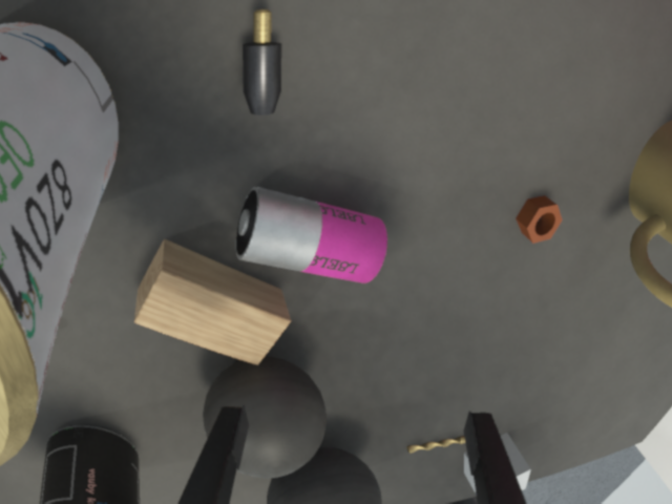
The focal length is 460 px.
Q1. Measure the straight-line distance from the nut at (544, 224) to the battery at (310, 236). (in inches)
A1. approx. 4.9 inches

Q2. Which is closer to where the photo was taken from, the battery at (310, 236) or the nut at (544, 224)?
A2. the battery

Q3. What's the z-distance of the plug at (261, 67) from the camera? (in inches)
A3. approx. 5.2 inches

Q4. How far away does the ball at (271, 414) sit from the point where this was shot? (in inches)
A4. approx. 6.7 inches

